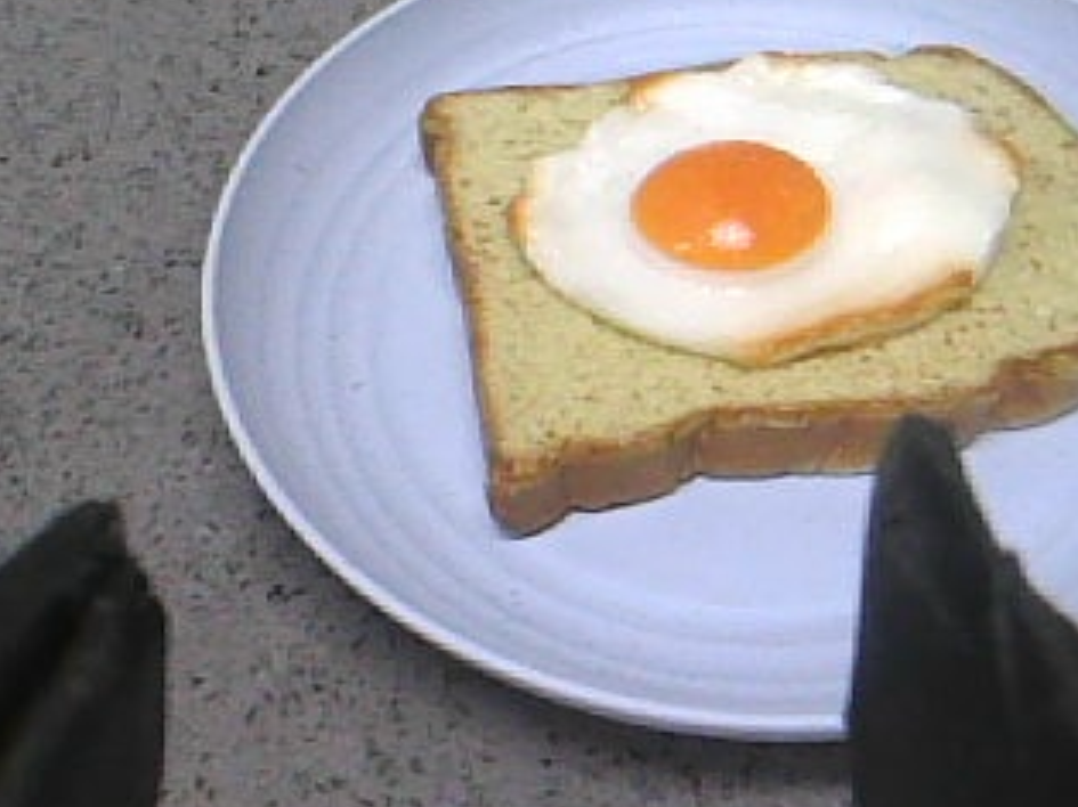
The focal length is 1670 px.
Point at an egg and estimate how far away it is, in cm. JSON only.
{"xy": [768, 210], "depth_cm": 34.2}
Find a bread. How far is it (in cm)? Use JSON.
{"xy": [593, 415], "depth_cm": 32.4}
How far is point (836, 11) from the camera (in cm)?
42.0
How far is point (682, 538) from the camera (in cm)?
32.9
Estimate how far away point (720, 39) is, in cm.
42.3
